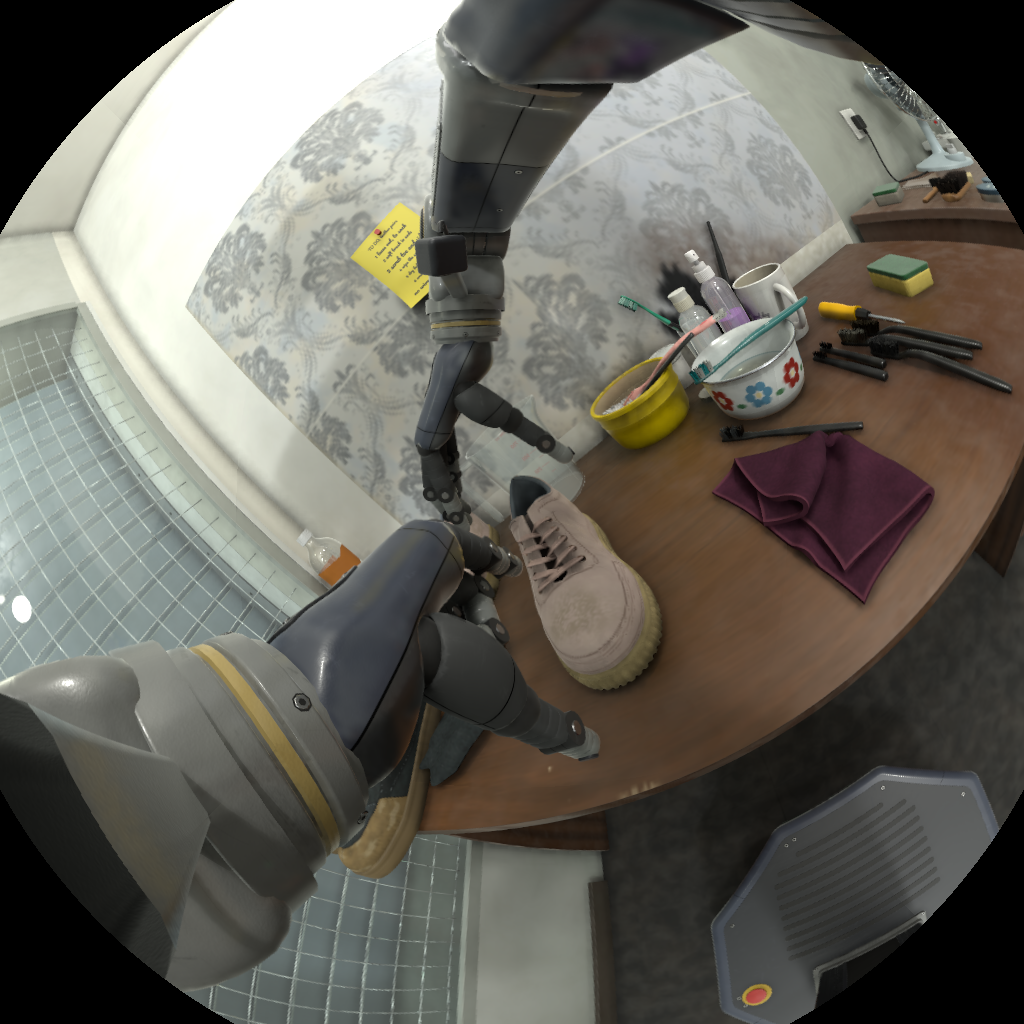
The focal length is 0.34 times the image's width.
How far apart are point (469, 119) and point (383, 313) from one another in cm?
47.1

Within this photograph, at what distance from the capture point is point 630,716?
0.679 ft

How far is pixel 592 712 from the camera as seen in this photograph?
23.2cm

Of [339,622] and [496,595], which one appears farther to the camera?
[496,595]

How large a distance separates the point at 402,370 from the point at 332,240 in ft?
0.892

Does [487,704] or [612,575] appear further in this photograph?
[612,575]

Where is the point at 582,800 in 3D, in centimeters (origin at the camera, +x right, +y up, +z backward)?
(4.8, -19.5, -17.8)

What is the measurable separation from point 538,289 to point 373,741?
55.5 centimetres

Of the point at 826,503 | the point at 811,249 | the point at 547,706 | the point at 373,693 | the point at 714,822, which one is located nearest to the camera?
the point at 373,693

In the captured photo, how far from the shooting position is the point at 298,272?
420mm

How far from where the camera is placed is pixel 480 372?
263 mm

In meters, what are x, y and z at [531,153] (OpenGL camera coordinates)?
(0.009, 0.158, -0.096)

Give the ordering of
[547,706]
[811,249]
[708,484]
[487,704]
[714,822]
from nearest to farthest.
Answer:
1. [487,704]
2. [547,706]
3. [708,484]
4. [811,249]
5. [714,822]

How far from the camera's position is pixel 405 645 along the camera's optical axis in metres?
0.080

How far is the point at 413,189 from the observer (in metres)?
0.367

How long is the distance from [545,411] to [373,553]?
0.480 meters

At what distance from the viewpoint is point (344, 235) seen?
1.303 feet

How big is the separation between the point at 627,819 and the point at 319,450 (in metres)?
1.154

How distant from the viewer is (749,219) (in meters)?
0.357

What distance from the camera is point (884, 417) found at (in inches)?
6.65

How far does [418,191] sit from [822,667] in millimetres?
708

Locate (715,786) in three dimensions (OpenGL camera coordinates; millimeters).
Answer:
(498, -672, -569)

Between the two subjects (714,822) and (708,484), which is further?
(714,822)
